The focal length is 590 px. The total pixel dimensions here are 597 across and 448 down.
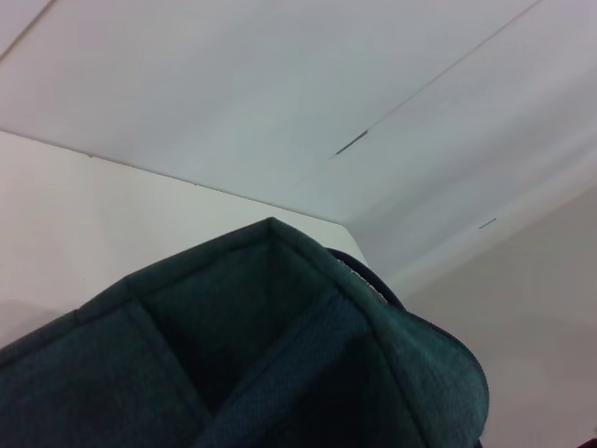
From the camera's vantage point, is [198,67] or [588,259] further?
[588,259]

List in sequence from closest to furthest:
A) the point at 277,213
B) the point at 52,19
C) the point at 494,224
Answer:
the point at 52,19 → the point at 277,213 → the point at 494,224

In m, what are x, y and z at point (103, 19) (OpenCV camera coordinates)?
(-0.113, -0.118, 0.342)

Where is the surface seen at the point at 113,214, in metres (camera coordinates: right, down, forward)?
(-0.141, -0.007, 0.449)

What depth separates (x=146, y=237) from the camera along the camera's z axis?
1.535 feet

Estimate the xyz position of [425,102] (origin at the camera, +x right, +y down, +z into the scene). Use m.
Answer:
(0.133, -0.127, 0.621)

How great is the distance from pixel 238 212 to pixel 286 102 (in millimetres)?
167

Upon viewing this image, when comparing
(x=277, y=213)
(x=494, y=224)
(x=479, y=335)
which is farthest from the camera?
(x=479, y=335)

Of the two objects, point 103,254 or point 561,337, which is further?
point 561,337

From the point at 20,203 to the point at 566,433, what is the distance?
146.7 cm

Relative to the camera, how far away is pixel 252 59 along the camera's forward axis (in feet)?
1.418

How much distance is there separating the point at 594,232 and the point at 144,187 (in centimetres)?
127.8

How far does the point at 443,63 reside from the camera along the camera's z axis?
0.564 metres

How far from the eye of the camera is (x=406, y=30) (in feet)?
1.598

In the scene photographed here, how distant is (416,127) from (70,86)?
0.404 metres

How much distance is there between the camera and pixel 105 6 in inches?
13.17

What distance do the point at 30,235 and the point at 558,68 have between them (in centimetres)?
60.3

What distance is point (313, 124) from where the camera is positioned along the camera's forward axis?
55.8 centimetres

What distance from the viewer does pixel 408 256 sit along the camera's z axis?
1202 mm

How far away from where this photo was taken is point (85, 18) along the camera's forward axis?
33.6 cm

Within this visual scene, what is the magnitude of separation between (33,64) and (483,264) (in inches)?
53.56

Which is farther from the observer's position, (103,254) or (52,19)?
(103,254)

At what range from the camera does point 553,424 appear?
57.97 inches
